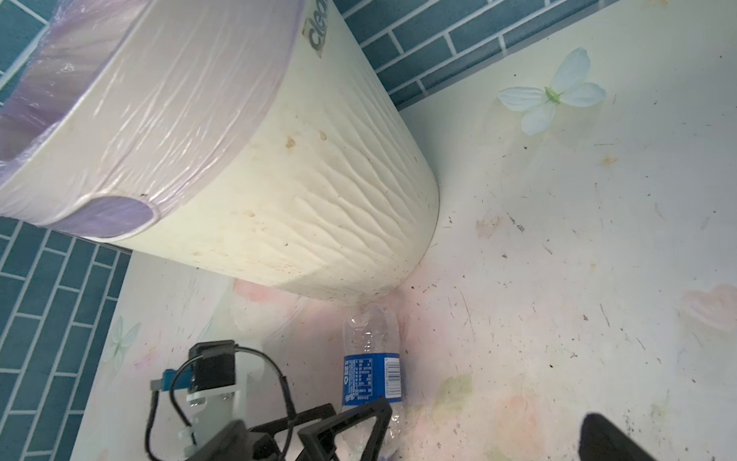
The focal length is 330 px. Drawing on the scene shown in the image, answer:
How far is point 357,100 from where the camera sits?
258mm

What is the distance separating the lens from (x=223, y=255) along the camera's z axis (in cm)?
26.1

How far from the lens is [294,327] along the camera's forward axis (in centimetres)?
46.2

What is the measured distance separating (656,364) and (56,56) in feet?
1.812

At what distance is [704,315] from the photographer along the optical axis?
0.224 meters

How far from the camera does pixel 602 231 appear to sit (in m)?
0.287

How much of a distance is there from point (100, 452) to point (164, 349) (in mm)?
182

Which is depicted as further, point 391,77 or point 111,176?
point 391,77

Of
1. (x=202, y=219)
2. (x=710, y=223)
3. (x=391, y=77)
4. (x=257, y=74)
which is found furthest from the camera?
(x=391, y=77)

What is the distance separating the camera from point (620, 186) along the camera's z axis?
0.293 meters

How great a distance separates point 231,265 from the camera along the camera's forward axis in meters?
0.280

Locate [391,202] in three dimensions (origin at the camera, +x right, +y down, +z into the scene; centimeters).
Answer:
(2.4, -2.3, 31.2)

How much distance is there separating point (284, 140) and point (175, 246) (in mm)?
103

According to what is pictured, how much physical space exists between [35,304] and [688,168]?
104.4 centimetres

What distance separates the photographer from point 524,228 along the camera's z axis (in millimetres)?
331

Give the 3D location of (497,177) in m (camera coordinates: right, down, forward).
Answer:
(0.151, -0.056, 0.371)

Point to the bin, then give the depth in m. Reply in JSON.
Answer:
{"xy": [287, 179], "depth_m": 0.231}

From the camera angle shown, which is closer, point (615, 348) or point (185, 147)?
point (185, 147)
